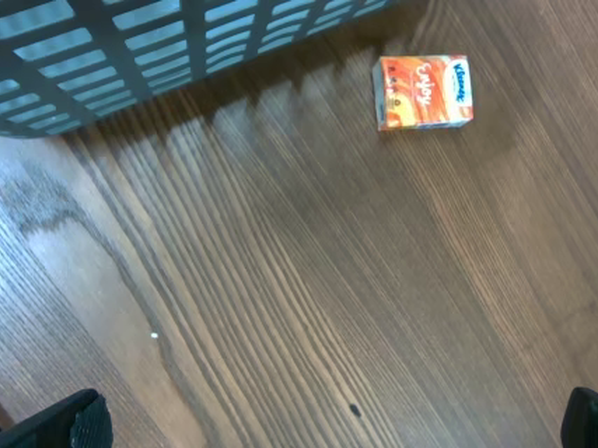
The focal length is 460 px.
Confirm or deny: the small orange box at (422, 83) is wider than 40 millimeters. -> Yes
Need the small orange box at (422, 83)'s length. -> I'd guess 77 millimeters.
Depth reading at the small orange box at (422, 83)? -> 345 millimeters.
